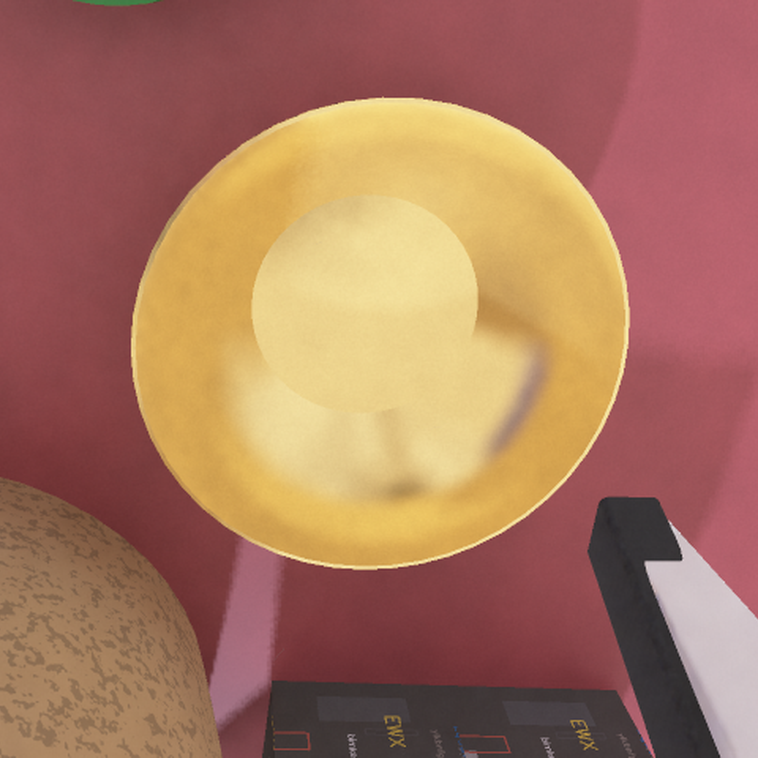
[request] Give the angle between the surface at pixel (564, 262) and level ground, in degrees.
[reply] 57
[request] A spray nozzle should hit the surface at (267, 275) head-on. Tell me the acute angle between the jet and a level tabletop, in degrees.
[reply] 89
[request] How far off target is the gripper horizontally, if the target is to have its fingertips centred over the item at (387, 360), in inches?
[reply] 1.2
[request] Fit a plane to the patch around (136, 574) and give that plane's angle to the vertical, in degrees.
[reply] 11
